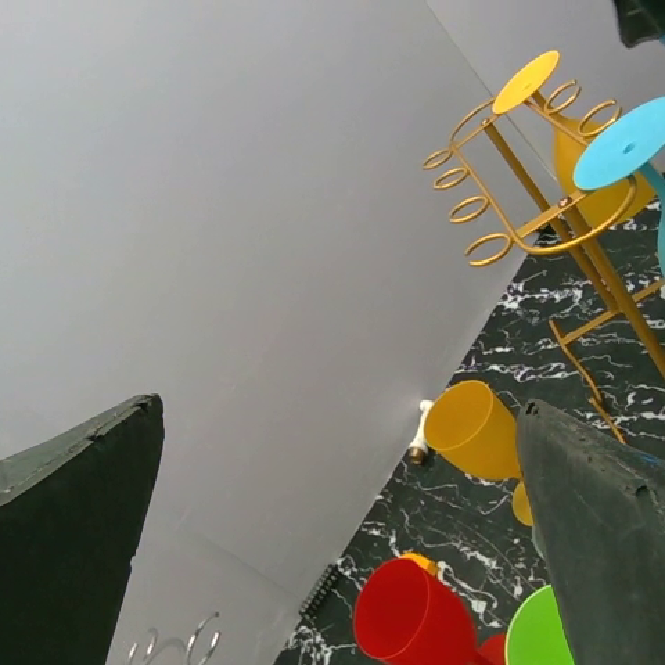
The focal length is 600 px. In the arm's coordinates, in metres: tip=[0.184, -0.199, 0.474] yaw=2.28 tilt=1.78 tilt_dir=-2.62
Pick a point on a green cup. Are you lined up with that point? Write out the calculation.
Green cup: pixel (542, 629)
Where the gripper would land, going straight down: below the image
Offset right in the image ≈ -0.092 m
Offset up in the image ≈ 0.114 m
Image right, in the arm's axes = (cos(yaw), sin(yaw)) = (cos(2.28), sin(2.28)) = (-0.651, 0.759)
Image up, in the arm's axes = (-sin(yaw), cos(yaw)) = (-0.759, -0.651)
Move = offset right * image right + offset up * image up = -0.092 * (-0.651, 0.759) + 0.114 * (-0.759, -0.651) = (-0.027, -0.144) m
New position = tip + move = (0.184, -0.199) + (-0.027, -0.144) = (0.157, -0.343) m
Length of the move = sqrt((-0.027)^2 + (-0.144)^2) = 0.147 m
Lined up (within 0.02 m)? 0.147 >= 0.02, so no
